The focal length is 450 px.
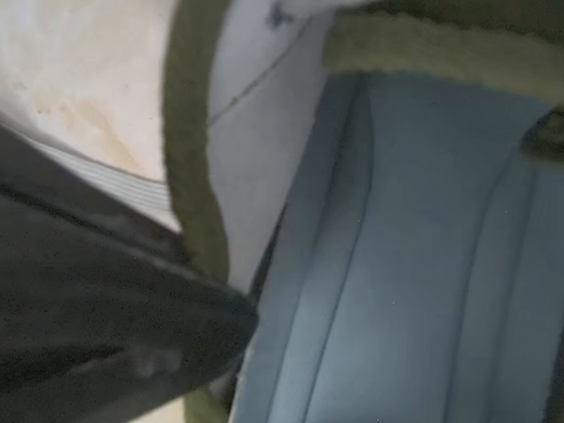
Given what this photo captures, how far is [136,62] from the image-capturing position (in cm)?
19.3

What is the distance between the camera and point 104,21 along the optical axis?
199 mm

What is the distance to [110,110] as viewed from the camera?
0.197 m

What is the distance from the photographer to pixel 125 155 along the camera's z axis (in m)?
0.194

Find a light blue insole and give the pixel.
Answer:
[420, 294]

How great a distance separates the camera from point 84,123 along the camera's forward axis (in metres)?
0.203

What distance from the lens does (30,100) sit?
215 mm

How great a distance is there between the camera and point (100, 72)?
200 mm
